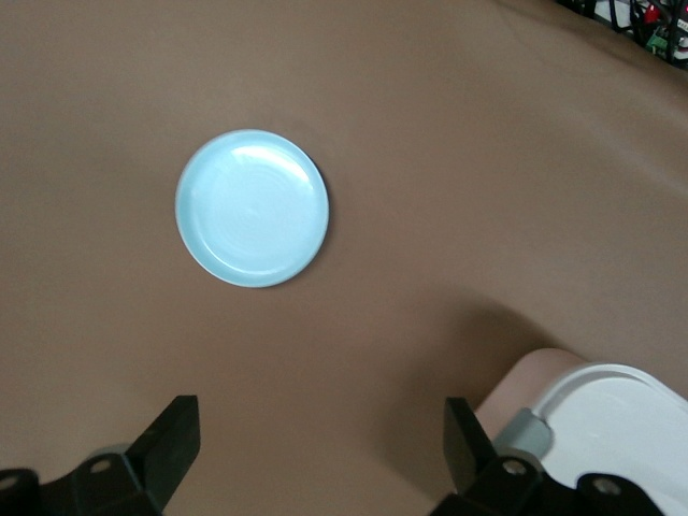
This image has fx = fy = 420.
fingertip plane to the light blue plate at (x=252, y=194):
353 mm
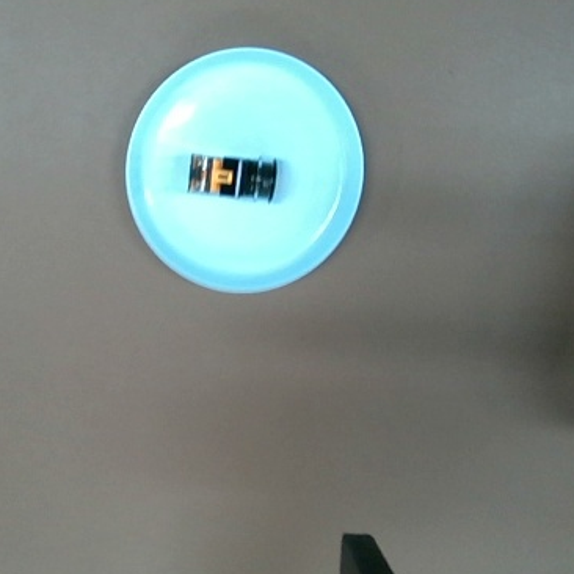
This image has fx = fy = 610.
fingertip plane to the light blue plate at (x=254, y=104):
323 mm
